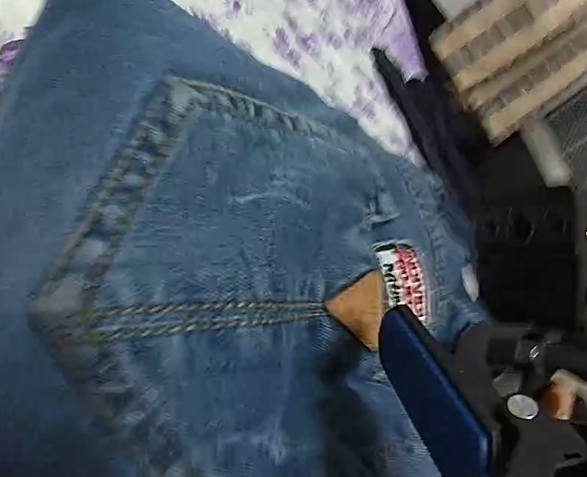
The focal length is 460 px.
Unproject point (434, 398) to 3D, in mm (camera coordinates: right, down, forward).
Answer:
(31, 34, 90)

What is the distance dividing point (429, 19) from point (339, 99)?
75.8cm

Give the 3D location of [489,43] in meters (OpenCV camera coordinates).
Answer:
(0.441, -0.391, 0.852)

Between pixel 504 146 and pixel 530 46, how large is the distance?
25.4cm

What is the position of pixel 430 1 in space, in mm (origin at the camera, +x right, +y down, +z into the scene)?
(374, -571, 1006)

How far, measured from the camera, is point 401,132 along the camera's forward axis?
1.867ft

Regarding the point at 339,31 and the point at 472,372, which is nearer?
the point at 472,372

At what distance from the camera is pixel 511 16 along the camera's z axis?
2.649ft

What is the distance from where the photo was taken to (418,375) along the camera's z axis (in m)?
0.099

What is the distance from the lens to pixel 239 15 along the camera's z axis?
0.308 metres

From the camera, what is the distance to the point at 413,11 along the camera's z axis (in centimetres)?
96.6

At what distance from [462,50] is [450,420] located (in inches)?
37.87

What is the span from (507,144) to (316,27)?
70.7 cm

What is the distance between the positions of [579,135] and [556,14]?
38.3cm

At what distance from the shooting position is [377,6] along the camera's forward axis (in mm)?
887

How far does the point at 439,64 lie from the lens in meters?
0.914

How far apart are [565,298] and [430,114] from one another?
0.585 meters

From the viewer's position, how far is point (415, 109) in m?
0.682

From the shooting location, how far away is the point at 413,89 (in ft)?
2.445
